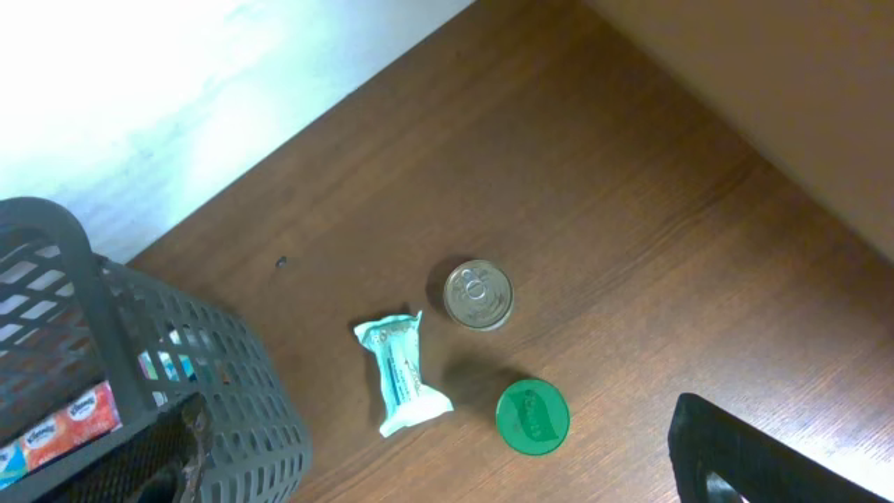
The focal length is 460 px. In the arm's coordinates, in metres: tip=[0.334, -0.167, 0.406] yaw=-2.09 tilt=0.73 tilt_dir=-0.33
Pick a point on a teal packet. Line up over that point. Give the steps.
Teal packet: at (416, 403)
Spot straight below the gripper: (505, 391)
Offset right in the image ~ -0.089 m
Offset up in the image ~ -0.013 m
Image right, in the arm's axes = (cos(yaw), sin(yaw)) = (cos(-2.09), sin(-2.09)) = (-0.496, -0.868)
Image up, in the arm's axes = (-sin(yaw), cos(yaw)) = (0.868, -0.496)
Move = offset right * image right + offset up * image up = -0.089 * (-0.496, -0.868) + (-0.013) * (0.868, -0.496) = (0.033, 0.084) m
Goal = tip + move = (0.334, -0.167) + (0.033, 0.084) = (0.367, -0.083) m
Length of the move = sqrt(0.033**2 + 0.084**2) = 0.090 m
Lined up to begin with (within 0.02 m)? 0.090 >= 0.02, so no
